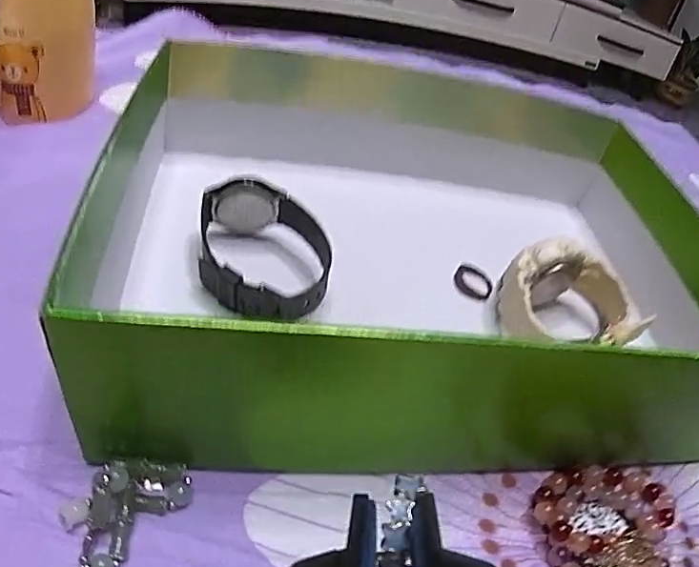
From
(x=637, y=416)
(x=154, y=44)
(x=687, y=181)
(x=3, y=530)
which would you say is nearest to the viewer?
(x=3, y=530)

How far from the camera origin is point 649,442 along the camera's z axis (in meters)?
0.211

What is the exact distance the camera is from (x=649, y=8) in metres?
2.022

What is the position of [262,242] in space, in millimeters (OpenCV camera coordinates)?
(-42, -20, 282)

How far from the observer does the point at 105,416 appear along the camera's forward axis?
0.533ft

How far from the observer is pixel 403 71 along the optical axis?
30.6 centimetres

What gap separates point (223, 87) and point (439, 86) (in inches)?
4.62

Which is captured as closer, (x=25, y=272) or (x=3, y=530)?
(x=3, y=530)

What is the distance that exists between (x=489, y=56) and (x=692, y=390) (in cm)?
198.8

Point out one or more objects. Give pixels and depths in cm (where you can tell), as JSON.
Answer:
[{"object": "red bead bracelet", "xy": [609, 535]}, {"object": "small dark ring", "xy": [471, 279]}, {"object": "black watch", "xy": [263, 249], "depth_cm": 28.0}, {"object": "cream watch", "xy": [566, 296], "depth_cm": 30.0}, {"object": "green box", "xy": [419, 415], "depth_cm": 17.7}]

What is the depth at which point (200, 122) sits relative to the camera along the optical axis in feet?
1.029

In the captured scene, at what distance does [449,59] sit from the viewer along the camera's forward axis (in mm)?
1917

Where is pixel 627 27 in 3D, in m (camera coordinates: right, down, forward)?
(1.019, -1.010, 1.899)

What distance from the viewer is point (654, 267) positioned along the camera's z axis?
0.294 metres

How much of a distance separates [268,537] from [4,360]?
0.415 feet

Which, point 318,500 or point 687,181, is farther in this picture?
point 687,181

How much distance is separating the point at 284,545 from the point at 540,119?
10.89 inches

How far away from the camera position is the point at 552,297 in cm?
28.3
